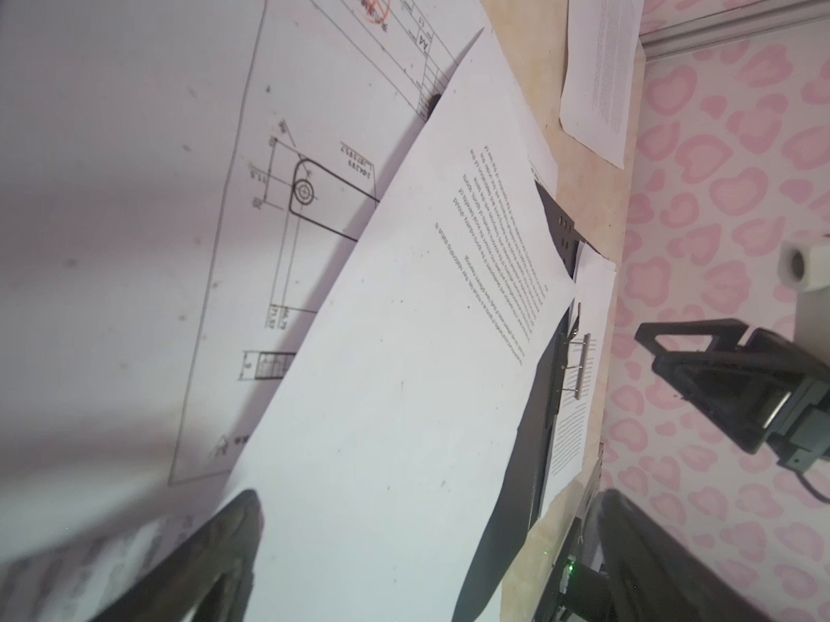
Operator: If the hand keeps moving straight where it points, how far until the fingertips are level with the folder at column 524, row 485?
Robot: Roughly 6.3 in ahead of the tips.
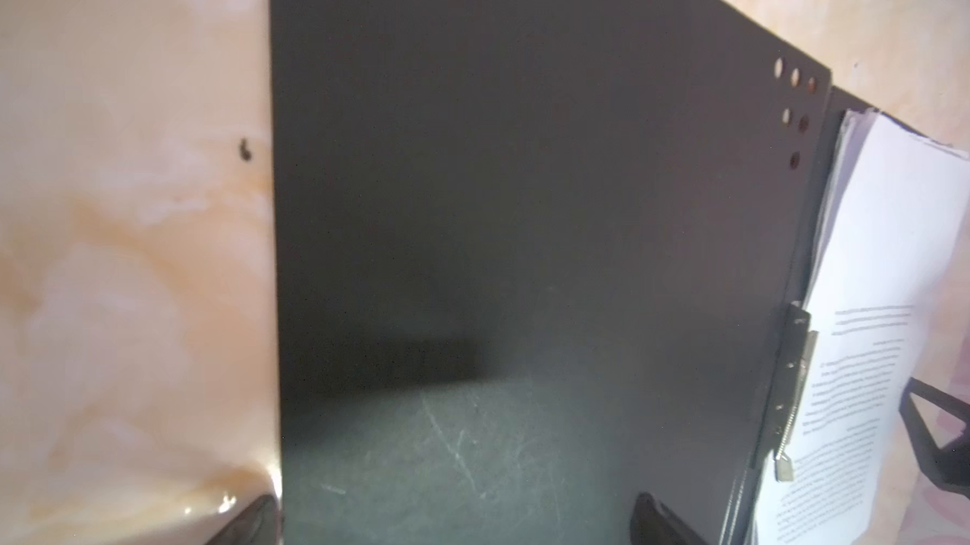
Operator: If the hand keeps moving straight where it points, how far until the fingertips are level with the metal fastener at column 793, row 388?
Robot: Roughly 4.3 in ahead of the tips.
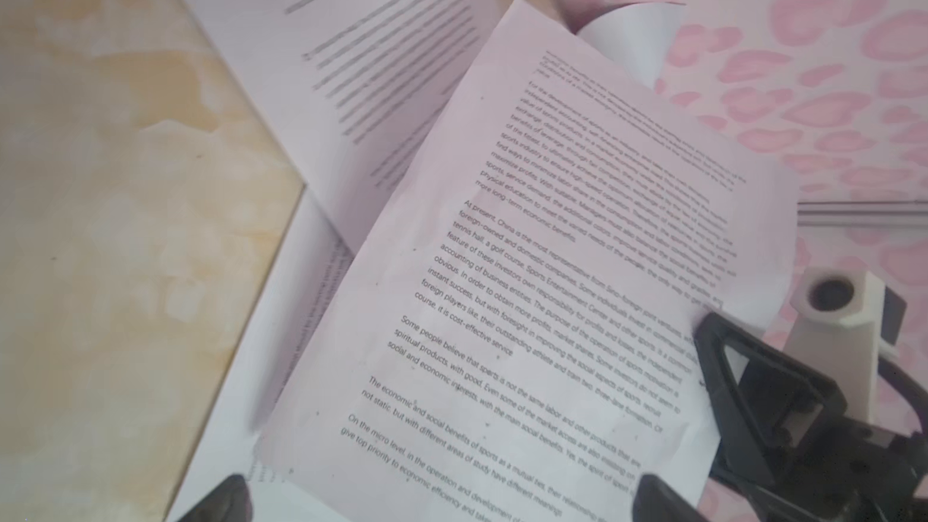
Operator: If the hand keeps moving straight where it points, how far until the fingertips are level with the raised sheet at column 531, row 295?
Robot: Roughly 4.6 in ahead of the tips.
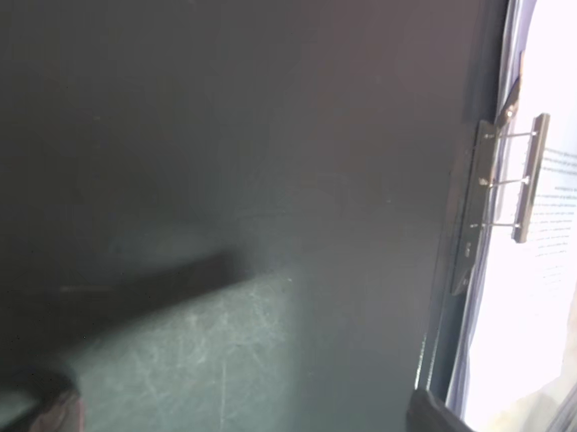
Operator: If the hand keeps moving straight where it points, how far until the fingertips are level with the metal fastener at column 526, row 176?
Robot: Roughly 4.8 in ahead of the tips.
